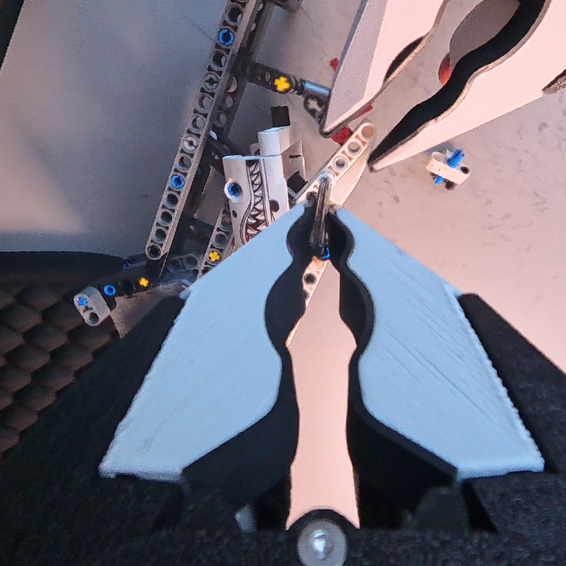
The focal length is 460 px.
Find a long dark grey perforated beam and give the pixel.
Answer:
(207,116)

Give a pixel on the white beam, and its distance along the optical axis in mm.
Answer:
[345, 158], 176 mm

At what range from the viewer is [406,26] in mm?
129

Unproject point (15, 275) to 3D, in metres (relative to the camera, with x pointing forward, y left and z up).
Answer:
(0.243, 0.131, 0.006)

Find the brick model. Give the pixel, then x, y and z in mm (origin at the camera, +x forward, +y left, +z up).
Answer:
(254,181), at (165, 9, 38)

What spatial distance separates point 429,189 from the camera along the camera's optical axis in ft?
0.795

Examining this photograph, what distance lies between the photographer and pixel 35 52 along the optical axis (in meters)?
0.225

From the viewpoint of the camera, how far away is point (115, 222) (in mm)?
252

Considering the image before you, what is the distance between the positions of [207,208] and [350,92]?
114 millimetres

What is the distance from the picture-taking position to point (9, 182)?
0.809 ft

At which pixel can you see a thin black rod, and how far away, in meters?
[318,217], 0.132 meters

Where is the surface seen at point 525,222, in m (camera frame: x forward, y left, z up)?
(0.247, -0.142, 0.036)

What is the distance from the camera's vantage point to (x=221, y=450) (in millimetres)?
69

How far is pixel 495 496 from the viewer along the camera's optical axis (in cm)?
6.0

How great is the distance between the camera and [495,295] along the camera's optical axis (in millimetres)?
262
